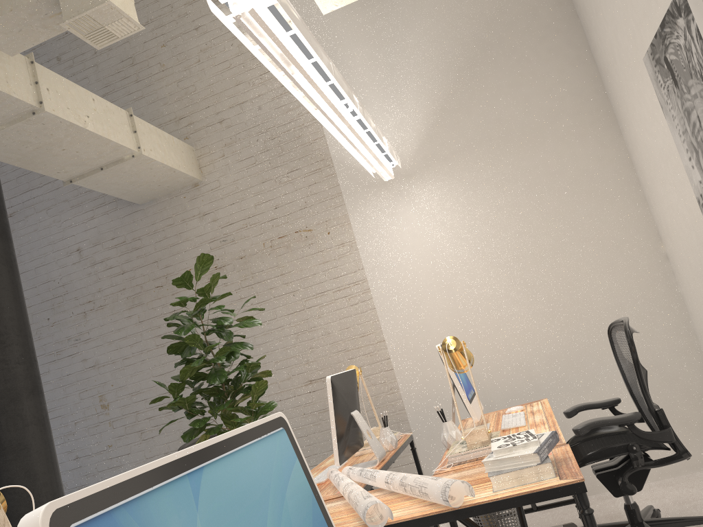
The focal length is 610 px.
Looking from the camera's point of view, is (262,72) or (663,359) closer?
(663,359)

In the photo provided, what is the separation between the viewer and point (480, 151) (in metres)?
4.37

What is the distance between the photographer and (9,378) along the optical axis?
373cm

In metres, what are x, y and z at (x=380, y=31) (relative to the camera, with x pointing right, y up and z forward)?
(0.22, 1.84, 4.63)

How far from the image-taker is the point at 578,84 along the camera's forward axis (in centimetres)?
423

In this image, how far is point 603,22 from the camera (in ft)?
12.3

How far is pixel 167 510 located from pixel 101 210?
5.05 meters

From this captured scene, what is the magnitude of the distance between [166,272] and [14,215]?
162 cm

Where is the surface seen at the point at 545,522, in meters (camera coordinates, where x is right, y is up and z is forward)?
(1.20, -1.54, 3.75)

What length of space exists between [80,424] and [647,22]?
4915mm

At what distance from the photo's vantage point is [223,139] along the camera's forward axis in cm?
490

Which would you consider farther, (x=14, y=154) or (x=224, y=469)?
(x=14, y=154)

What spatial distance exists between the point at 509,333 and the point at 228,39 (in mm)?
3219

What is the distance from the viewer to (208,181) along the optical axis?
4.91 m

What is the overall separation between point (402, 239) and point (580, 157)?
1.35m

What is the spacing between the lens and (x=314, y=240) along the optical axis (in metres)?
4.64

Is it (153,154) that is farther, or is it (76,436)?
(76,436)

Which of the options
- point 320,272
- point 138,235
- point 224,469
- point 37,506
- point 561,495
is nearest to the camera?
point 224,469

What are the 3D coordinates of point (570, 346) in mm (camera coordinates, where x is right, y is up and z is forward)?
(1481, -495, 4111)

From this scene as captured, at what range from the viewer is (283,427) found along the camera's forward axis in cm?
87

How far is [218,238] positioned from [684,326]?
11.2ft

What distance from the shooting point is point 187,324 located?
223cm

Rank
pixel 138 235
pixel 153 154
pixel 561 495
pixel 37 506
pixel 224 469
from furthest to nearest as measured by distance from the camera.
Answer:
pixel 138 235, pixel 153 154, pixel 37 506, pixel 561 495, pixel 224 469
